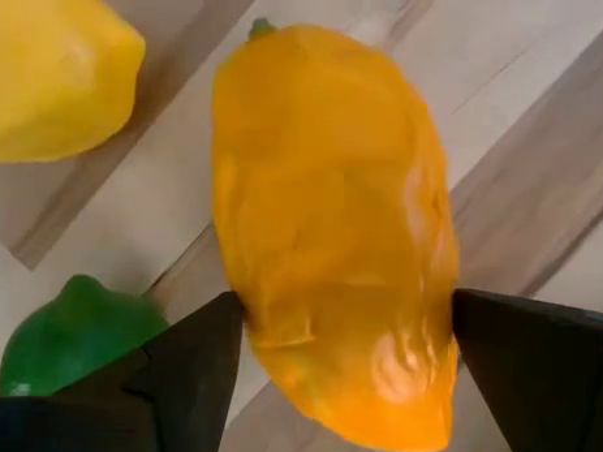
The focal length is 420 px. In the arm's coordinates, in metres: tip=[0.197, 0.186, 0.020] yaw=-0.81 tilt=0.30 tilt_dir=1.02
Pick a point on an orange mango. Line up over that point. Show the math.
Orange mango: at (335, 227)
Going straight down, the gripper lands at: (351, 307)
Offset right in the picture ≈ -0.003 m
Offset up in the picture ≈ 0.021 m
Picture right, in the arm's axes = (cos(yaw), sin(yaw)) = (cos(-0.81), sin(-0.81)) = (0.689, -0.724)
Picture up, in the arm's axes = (-sin(yaw), cos(yaw)) = (0.724, 0.689)
Move = offset right × picture right + offset up × picture up = -0.003 × (0.689, -0.724) + 0.021 × (0.724, 0.689) = (0.013, 0.017) m
Goal = tip + move = (0.197, 0.186) + (0.013, 0.017) = (0.210, 0.203) m
Length of the move = √(0.013² + 0.017²) = 0.021 m
Lined up before moving (within 0.02 m)? 0.021 ≥ 0.02, so no
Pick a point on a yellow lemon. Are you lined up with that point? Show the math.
Yellow lemon: at (9, 78)
Going straight down, the gripper lands at: (351, 307)
Offset right in the picture ≈ -0.083 m
Offset up in the picture ≈ 0.057 m
Picture right, in the arm's axes = (cos(yaw), sin(yaw)) = (cos(-0.81), sin(-0.81)) = (0.689, -0.724)
Picture up, in the arm's axes = (-sin(yaw), cos(yaw)) = (0.724, 0.689)
Move = offset right × picture right + offset up × picture up = -0.083 × (0.689, -0.724) + 0.057 × (0.724, 0.689) = (-0.016, 0.099) m
Goal = tip + move = (0.197, 0.186) + (-0.016, 0.099) = (0.181, 0.285) m
Length of the move = √((-0.016)² + 0.099²) = 0.100 m
Lined up (within 0.02 m)? 0.100 ≥ 0.02, so no
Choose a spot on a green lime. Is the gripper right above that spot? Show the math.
Green lime: at (74, 340)
Going straight down, the gripper lands at: (351, 307)
Offset right in the picture ≈ -0.073 m
Offset up in the picture ≈ -0.010 m
Picture right, in the arm's axes = (cos(yaw), sin(yaw)) = (cos(-0.81), sin(-0.81)) = (0.689, -0.724)
Picture up, in the arm's axes = (-sin(yaw), cos(yaw)) = (0.724, 0.689)
Move = offset right × picture right + offset up × picture up = -0.073 × (0.689, -0.724) + (-0.010) × (0.724, 0.689) = (-0.058, 0.046) m
Goal = tip + move = (0.197, 0.186) + (-0.058, 0.046) = (0.139, 0.232) m
Length of the move = √((-0.058)² + 0.046²) = 0.074 m
Lined up (within 0.02 m)? 0.074 ≥ 0.02, so no
